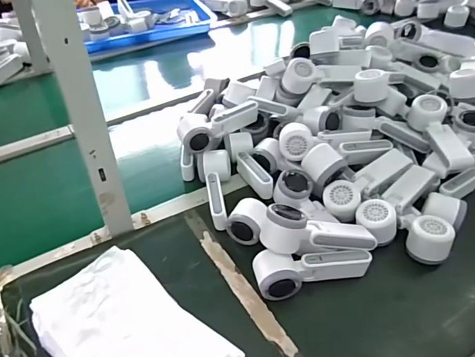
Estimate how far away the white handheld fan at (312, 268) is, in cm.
55.9
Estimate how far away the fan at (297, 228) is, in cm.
57.1
